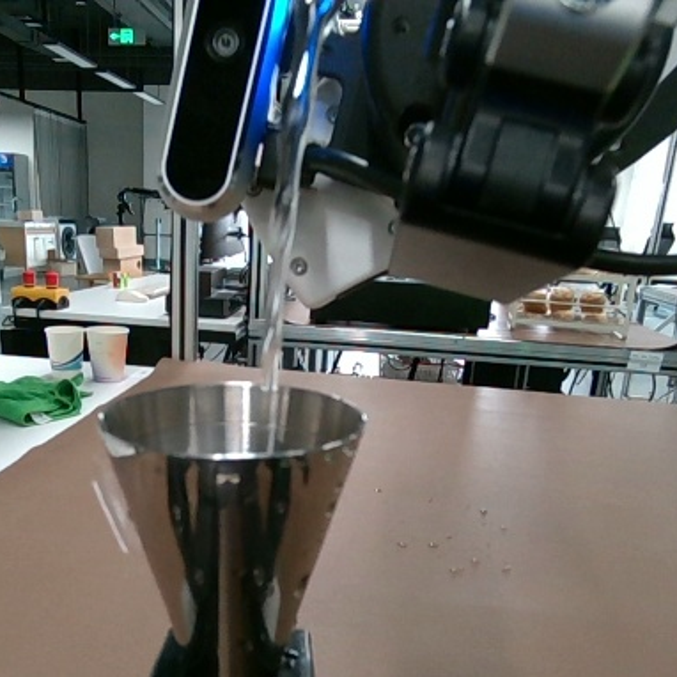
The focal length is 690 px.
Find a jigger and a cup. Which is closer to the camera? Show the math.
Jigger: at (233, 468), depth ≈ 11.0 cm
Cup: at (107, 341), depth ≈ 115.3 cm
Compare the depths: 11.0 < 115.3
Answer: jigger
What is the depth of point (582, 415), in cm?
108.5
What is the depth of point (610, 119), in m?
0.163
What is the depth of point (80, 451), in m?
0.817
